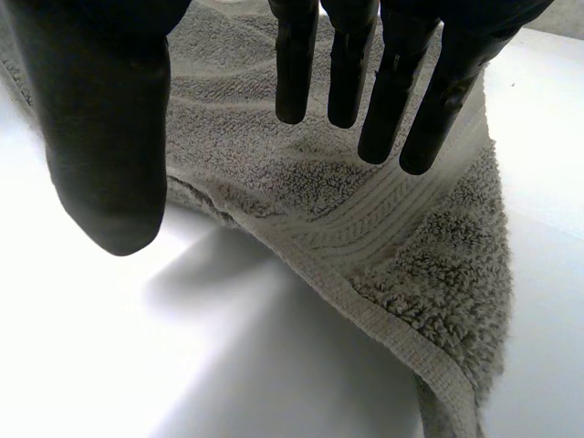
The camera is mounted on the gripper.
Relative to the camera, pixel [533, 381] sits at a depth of 149 millimeters.
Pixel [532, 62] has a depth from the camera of 430 millimeters.
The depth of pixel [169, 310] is 155 millimeters.
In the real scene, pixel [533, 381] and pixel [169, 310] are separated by 157 millimeters, point to point.
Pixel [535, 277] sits 182 millimeters from the camera.
